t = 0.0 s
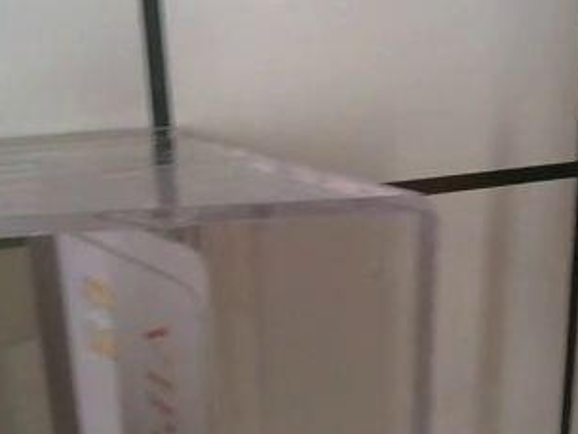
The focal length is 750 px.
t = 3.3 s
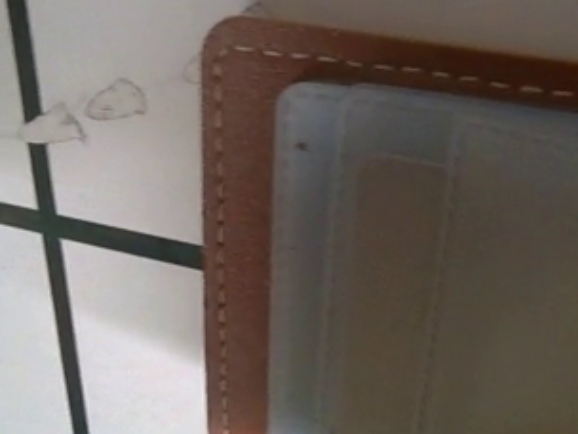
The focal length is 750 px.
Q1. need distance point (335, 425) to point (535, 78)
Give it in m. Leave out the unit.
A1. 0.049

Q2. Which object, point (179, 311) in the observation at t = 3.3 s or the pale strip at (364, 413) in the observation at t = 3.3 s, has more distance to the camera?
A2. point (179, 311) in the observation at t = 3.3 s

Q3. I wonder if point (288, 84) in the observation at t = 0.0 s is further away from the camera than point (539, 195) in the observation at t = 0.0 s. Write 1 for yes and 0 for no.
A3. 0

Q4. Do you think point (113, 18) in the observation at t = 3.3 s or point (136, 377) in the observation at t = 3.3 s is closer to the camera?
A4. point (113, 18) in the observation at t = 3.3 s

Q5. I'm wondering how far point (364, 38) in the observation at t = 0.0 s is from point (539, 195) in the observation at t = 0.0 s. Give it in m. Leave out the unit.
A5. 0.059

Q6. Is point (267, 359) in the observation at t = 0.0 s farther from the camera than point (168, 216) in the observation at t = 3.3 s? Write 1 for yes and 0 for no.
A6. 1

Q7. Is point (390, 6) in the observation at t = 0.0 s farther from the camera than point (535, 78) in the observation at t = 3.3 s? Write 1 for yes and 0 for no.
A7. 1

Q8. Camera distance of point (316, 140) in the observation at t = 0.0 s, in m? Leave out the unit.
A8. 0.159

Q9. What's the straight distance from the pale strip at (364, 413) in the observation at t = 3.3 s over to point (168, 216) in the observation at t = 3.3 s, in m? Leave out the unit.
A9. 0.039

